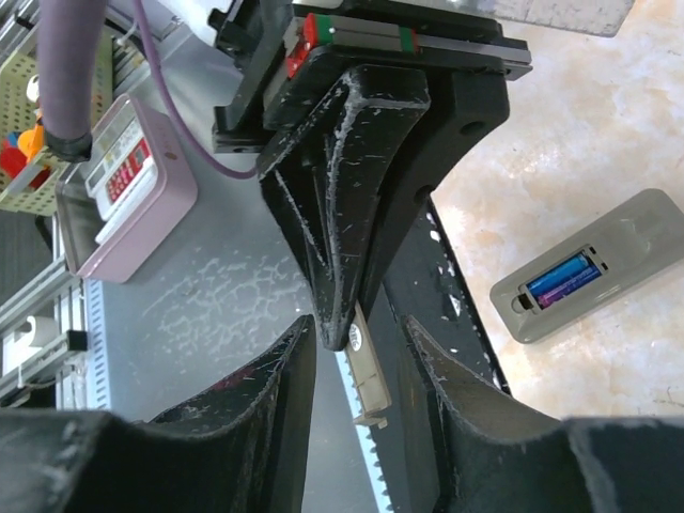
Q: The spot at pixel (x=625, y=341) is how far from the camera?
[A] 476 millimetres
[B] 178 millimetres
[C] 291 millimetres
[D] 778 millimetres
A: C
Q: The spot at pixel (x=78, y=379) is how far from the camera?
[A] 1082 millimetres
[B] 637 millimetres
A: B
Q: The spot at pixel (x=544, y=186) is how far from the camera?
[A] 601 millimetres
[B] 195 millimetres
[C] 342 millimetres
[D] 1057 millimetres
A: C
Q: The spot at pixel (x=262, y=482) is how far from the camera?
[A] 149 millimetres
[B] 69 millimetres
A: B
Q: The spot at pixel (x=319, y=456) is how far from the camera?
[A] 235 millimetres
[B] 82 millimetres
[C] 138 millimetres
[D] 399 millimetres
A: D
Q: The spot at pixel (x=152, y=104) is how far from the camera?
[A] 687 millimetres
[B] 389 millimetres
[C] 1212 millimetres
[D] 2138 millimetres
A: A
